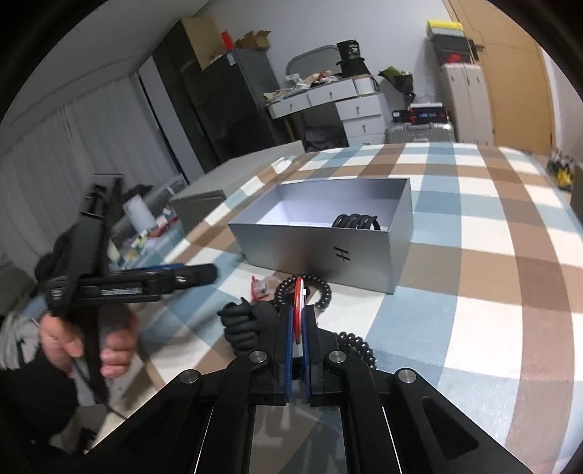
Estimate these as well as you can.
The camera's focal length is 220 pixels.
Q1. Measure the spot at (297, 129) to the spot at (384, 210), straight line.
[A] 4193 millimetres
[B] 16135 millimetres
[C] 2138 millimetres
[D] 8225 millimetres
A1. [C] 2138 millimetres

Q2. Measure the spot at (439, 204) to the spot at (298, 397), straight line.
[A] 460 millimetres
[B] 777 millimetres
[C] 272 millimetres
A2. [C] 272 millimetres

Q3. Measure the spot at (438, 181) to the spot at (143, 156), straight line.
[A] 3442 millimetres
[B] 1590 millimetres
A3. [A] 3442 millimetres

Q4. Quick one: the spot at (298, 397) nearer the lens than the spot at (143, 156)?
[A] No
[B] Yes
A4. [B] Yes

Q5. How far away does the spot at (238, 210) sit from the point where this was shot?
[A] 465 millimetres
[B] 920 millimetres
A5. [A] 465 millimetres

Q6. Which is the more distant of the spot at (438, 181) and the spot at (384, 210)?
[A] the spot at (438, 181)
[B] the spot at (384, 210)
A6. [A] the spot at (438, 181)

